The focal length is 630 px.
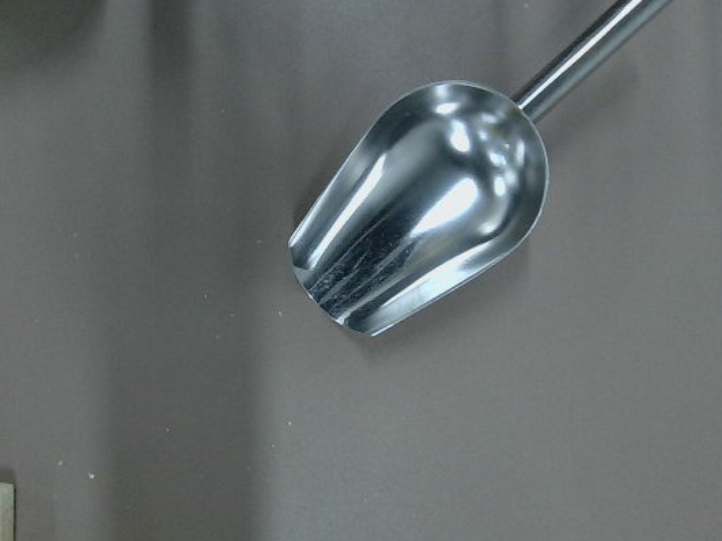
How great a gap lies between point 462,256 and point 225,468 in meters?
0.18

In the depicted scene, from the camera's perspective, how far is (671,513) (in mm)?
361

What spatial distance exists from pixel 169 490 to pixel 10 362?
0.12 m

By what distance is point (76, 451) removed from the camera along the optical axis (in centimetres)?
35.8

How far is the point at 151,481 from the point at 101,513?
3.4cm

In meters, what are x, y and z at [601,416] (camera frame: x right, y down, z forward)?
(0.138, 0.084, 0.362)

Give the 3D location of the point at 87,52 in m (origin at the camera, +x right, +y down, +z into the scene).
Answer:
(-0.158, -0.126, 0.362)

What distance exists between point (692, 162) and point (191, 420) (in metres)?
0.32

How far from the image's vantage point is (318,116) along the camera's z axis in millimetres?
363

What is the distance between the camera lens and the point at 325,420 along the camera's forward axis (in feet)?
1.18

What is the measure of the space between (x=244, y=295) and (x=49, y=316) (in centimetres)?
11.3

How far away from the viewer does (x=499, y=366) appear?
14.24 inches

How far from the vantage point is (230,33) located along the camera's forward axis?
0.36 meters

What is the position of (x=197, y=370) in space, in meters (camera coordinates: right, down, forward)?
(-0.094, 0.058, 0.360)

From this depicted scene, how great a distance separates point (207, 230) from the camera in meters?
0.36

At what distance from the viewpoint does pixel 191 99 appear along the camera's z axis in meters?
0.36

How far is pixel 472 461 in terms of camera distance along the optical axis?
36.1cm

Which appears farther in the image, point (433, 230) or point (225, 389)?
point (225, 389)

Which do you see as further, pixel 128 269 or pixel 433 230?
pixel 128 269

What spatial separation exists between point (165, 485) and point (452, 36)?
0.31 m

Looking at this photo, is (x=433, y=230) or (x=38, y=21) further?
(x=38, y=21)
